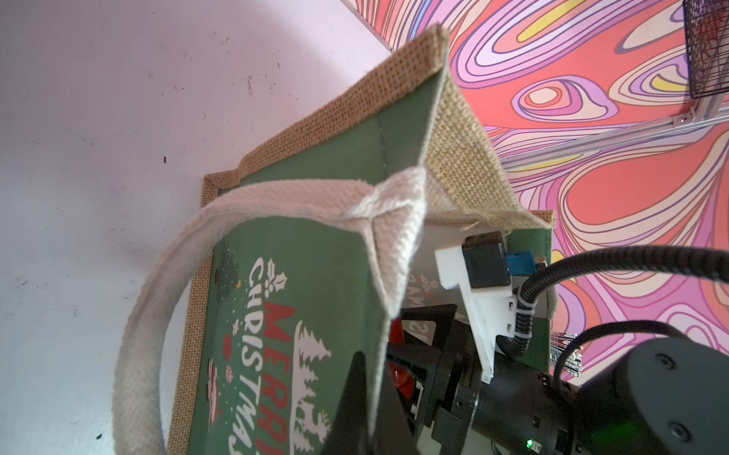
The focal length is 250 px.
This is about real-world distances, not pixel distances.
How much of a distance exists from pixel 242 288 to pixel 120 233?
0.13m

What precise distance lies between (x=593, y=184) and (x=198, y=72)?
0.93 metres

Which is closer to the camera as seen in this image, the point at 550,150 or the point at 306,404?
the point at 306,404

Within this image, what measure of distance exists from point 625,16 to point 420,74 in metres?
0.64

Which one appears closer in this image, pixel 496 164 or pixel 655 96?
pixel 496 164

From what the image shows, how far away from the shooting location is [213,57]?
0.860ft

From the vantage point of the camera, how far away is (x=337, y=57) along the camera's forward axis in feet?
1.28

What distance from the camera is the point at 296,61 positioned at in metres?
0.34

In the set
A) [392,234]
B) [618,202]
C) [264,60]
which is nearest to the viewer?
[392,234]

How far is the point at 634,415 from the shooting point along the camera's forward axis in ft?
0.39

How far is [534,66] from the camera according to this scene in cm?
54.1

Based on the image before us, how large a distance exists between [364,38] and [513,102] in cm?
42.1

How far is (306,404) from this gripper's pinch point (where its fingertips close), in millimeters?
34

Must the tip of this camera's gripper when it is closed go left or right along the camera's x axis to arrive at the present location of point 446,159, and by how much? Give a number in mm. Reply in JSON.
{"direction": "right", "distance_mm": 33}

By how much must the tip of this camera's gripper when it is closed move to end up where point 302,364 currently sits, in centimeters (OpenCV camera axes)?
(-2.7, 0.8, 1.6)

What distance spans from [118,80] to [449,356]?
12.87 inches

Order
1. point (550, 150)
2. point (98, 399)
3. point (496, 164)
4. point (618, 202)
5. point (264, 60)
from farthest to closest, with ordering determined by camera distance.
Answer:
point (550, 150) > point (618, 202) > point (264, 60) > point (98, 399) > point (496, 164)

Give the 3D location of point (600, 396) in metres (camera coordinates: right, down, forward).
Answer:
(0.127, 0.088, 0.137)

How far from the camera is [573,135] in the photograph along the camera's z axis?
707 millimetres

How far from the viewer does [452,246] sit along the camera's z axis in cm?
16.2

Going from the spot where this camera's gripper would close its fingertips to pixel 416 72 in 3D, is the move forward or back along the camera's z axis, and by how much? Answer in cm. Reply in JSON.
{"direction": "back", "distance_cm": 1.8}

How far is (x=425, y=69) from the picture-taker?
0.08m

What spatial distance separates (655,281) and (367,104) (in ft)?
2.83

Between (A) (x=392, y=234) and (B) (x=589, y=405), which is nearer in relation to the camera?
(A) (x=392, y=234)

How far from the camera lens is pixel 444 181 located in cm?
11.6

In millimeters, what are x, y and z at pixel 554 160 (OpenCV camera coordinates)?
(580, -180, 777)

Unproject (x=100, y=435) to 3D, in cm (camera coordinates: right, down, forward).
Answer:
(-19.1, 14.4, 18.4)
